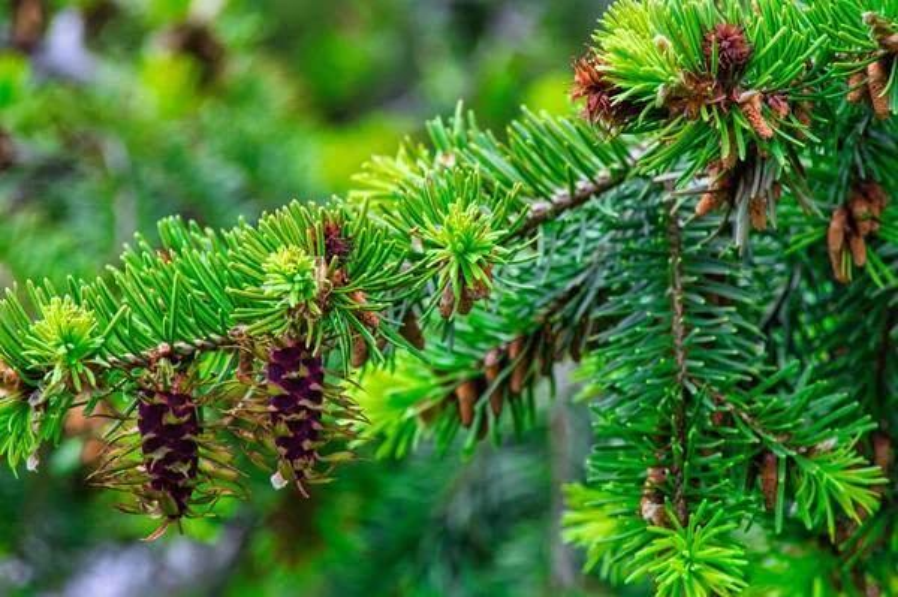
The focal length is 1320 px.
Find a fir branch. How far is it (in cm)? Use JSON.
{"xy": [678, 359], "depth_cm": 44.0}
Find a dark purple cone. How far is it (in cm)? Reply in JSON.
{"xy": [295, 404], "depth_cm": 38.3}
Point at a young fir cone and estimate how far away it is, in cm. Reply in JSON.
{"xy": [166, 458], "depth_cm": 38.0}
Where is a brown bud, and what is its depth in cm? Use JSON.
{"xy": [837, 240], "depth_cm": 45.0}
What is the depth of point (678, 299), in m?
0.451
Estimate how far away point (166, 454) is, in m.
0.379
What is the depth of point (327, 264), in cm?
38.5
